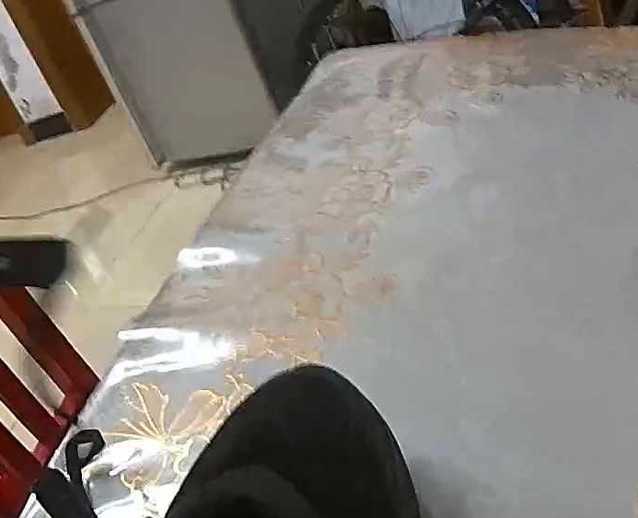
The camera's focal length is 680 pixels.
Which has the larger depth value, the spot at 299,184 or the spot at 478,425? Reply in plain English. The spot at 299,184 lies farther out.
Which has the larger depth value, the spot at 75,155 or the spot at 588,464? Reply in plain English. The spot at 75,155 lies farther out.
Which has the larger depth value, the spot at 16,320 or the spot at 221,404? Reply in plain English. The spot at 16,320 lies farther out.
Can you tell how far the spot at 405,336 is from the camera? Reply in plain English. About 14.8 in.
